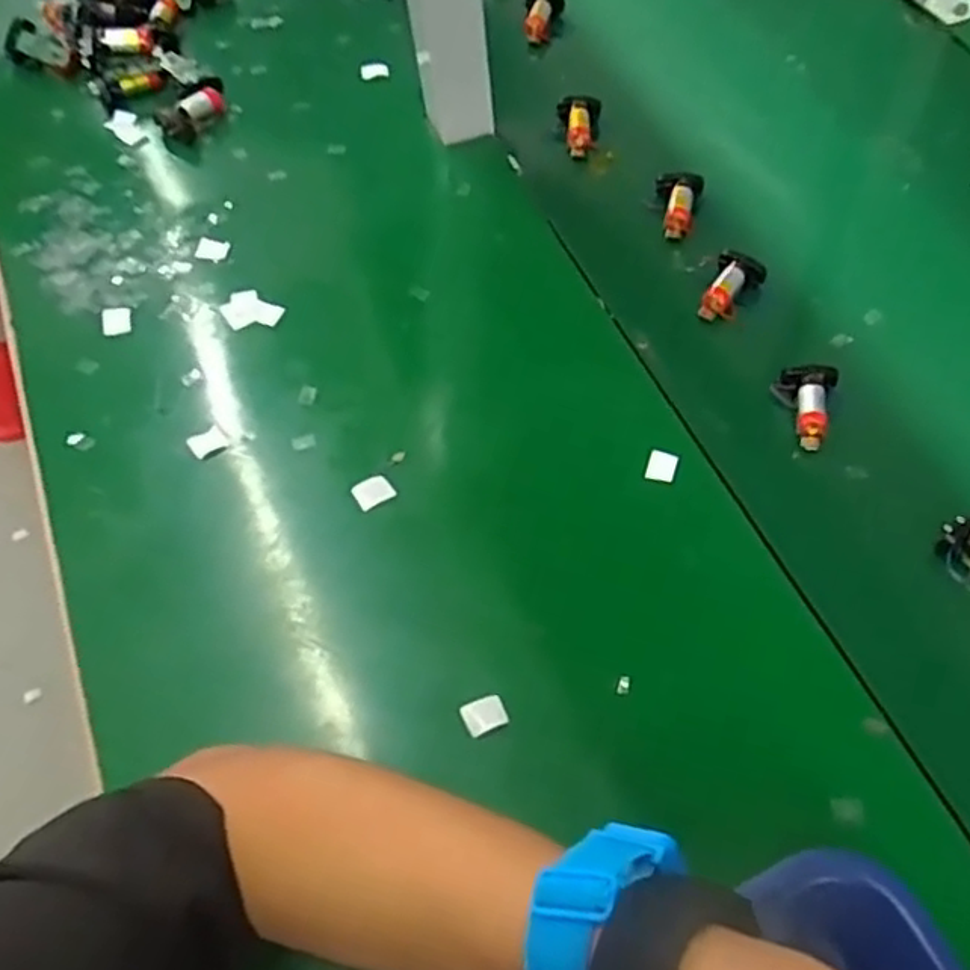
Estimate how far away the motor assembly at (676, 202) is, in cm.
60.4
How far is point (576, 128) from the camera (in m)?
0.642
